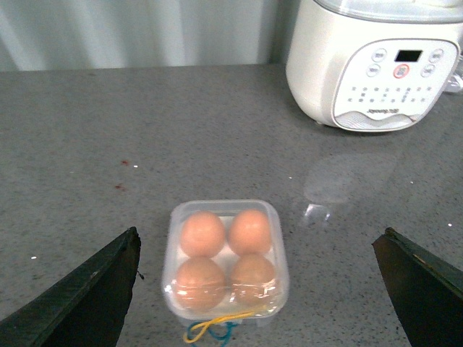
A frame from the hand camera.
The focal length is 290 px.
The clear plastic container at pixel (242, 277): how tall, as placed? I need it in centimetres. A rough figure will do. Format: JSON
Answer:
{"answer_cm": 6}
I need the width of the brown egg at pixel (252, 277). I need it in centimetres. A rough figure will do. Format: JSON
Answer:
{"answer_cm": 3}
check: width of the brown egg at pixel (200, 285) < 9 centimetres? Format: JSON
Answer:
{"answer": true}
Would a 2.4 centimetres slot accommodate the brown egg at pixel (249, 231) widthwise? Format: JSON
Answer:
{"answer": false}
